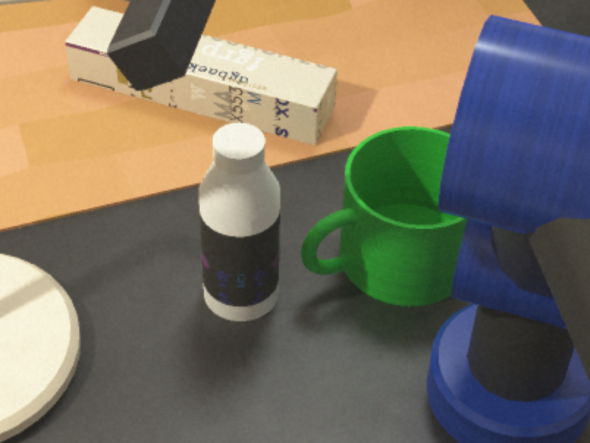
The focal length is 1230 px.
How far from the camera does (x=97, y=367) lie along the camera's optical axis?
2.515 feet

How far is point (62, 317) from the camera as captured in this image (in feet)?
2.525

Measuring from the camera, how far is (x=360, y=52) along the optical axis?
974 mm

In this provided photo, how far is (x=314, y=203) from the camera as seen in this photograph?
2.841ft

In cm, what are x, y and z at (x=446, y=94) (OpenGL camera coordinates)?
(11.6, 9.7, -94.3)

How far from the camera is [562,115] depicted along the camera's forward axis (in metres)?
0.431

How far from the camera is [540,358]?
0.682m

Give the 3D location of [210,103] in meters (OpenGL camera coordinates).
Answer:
(-0.062, 0.087, -0.908)

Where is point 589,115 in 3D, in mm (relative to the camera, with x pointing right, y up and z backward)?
(103, 37, -430)

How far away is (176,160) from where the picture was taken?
887mm

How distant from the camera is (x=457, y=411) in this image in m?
0.713

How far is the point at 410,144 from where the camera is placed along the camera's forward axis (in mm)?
819
